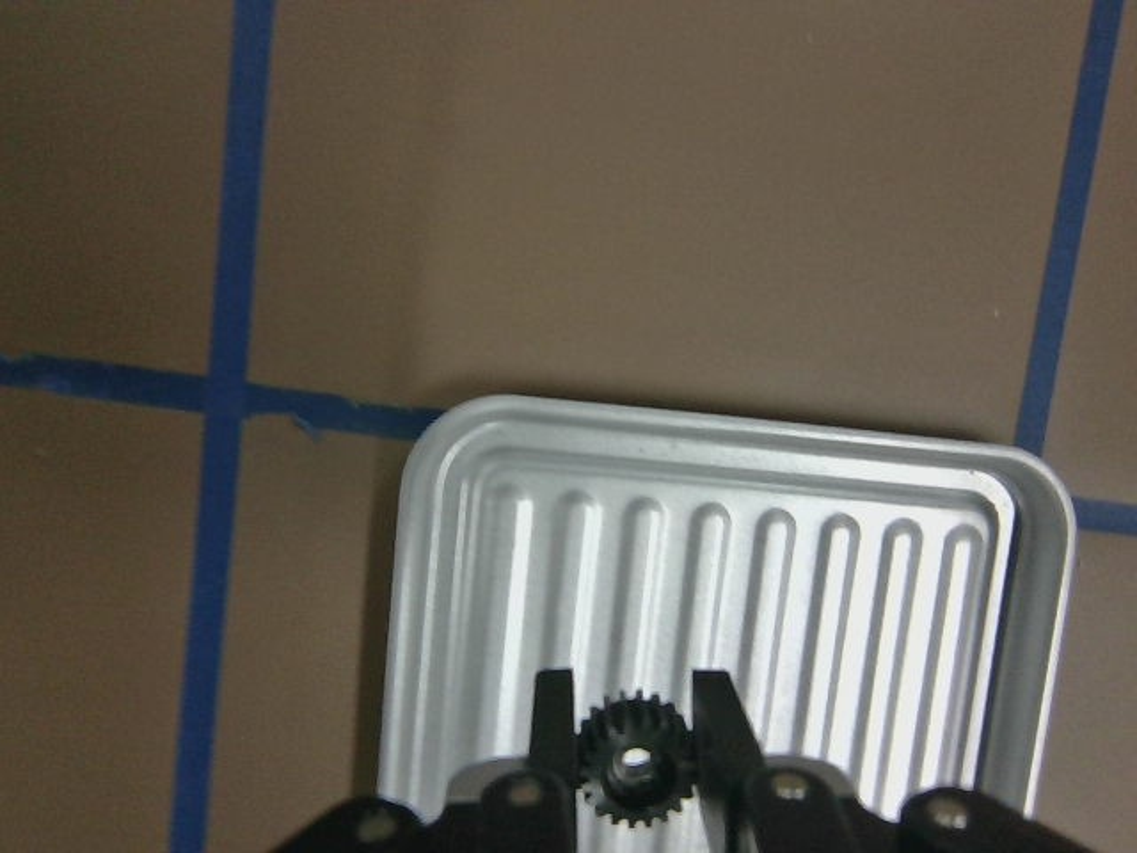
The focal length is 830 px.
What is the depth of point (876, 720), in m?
0.254
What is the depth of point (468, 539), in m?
0.233
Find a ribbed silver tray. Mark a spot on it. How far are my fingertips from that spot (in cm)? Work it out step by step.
Where the fingertips would meet: pixel (632, 724), depth ≈ 16.0 cm
Ribbed silver tray: pixel (745, 534), depth ≈ 24.2 cm
Ahead = object depth − fingertip depth = 24.2 − 16.0 = 8.2 cm
Right of the fingertips ≈ 3.9 cm
Down from the fingertips ≈ -2.6 cm
Straight-line distance = √(ahead² + right² + down²) = √(8.2² + 3.9² + (-2.6)²) = 9.4 cm
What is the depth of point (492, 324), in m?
0.229
